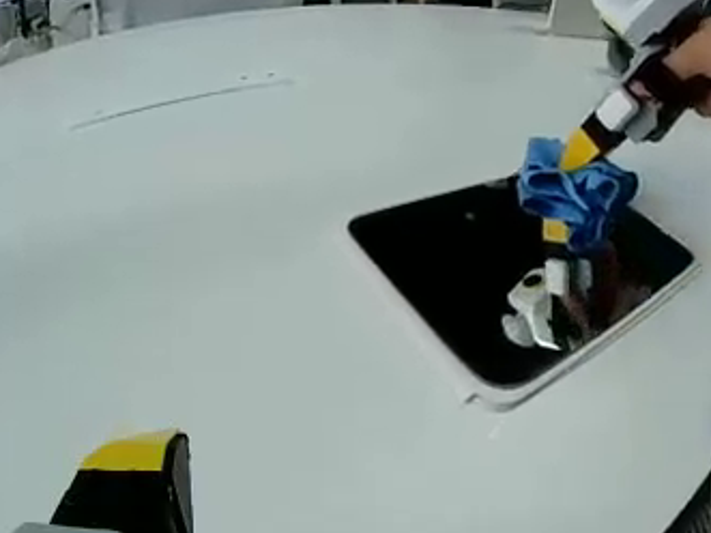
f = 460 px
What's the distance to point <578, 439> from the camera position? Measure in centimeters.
Around 19.4 cm.
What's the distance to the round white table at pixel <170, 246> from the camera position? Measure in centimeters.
Around 31.5 cm.
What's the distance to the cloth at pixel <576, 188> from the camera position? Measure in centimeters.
Around 32.7 cm.
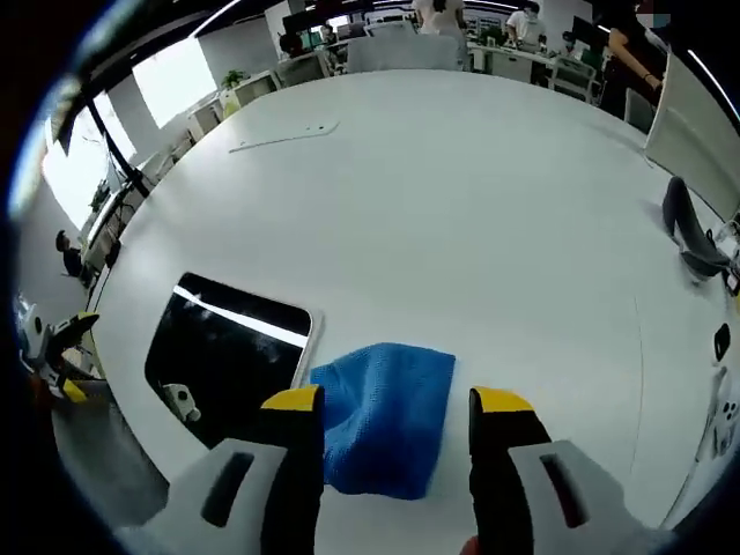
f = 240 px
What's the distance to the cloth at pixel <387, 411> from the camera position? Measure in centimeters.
Around 12.8 cm.
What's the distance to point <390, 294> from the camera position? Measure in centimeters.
Around 19.8 cm.
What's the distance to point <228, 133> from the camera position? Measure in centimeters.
Around 55.9 cm.
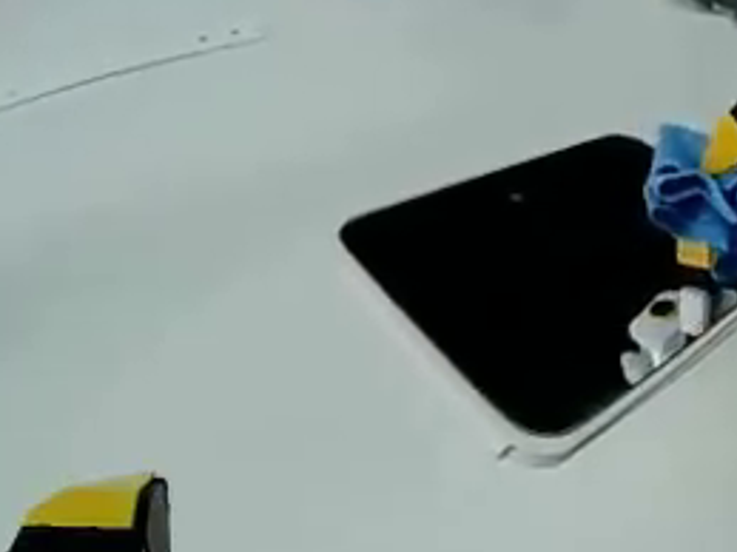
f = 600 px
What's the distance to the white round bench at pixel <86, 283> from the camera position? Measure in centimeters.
Around 31.3 cm.
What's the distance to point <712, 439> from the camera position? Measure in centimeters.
Around 21.6 cm.
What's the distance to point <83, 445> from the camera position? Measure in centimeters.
Around 23.4 cm.
